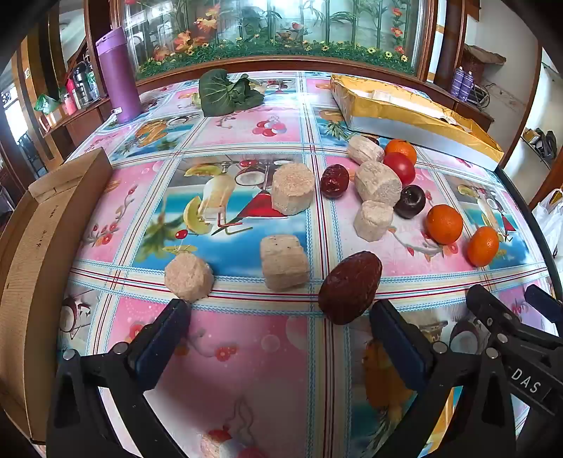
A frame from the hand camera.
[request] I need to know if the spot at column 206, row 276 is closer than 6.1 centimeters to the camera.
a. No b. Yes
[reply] a.
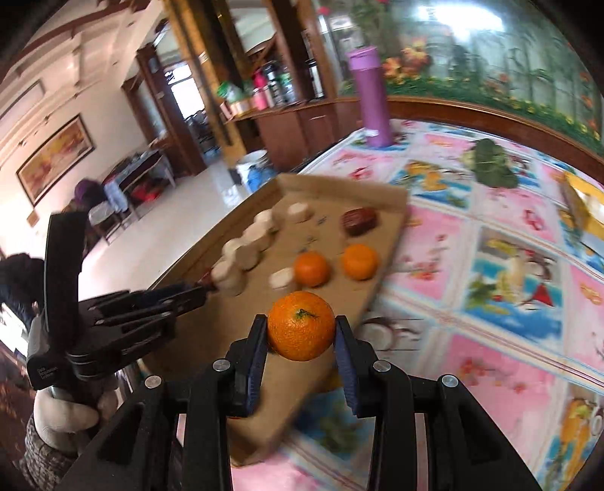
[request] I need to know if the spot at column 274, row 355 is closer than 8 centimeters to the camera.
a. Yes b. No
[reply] b.
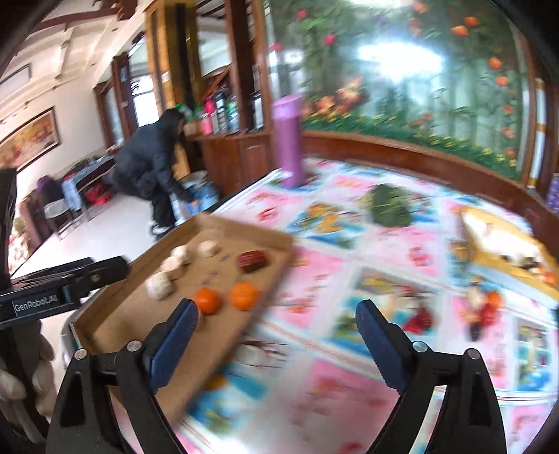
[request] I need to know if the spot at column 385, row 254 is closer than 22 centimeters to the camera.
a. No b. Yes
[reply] a.
